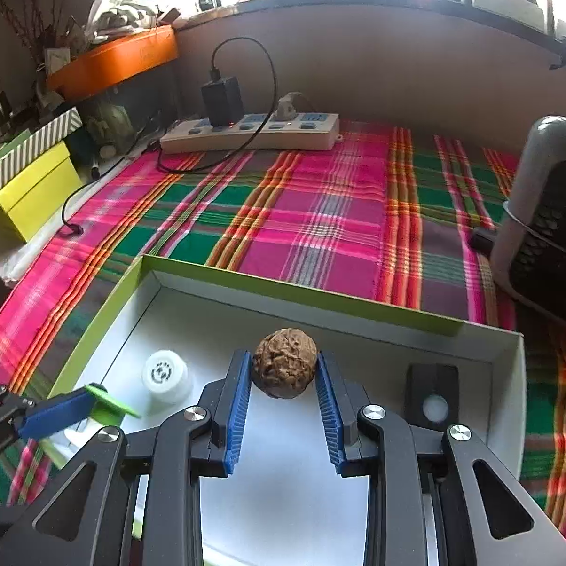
### If the yellow box at column 48, row 176 stays put, which way does the wrinkled brown walnut at column 286, row 355 go to reach it, right or left?
Left.

### To end up at the plaid cloth at column 377, row 216, does the wrinkled brown walnut at column 286, row 355 have to move farther from the camera or closer to it?
Farther.

### Is the 12 millimeters finger gap too small to fit the wrinkled brown walnut at column 286, row 355?
Yes.

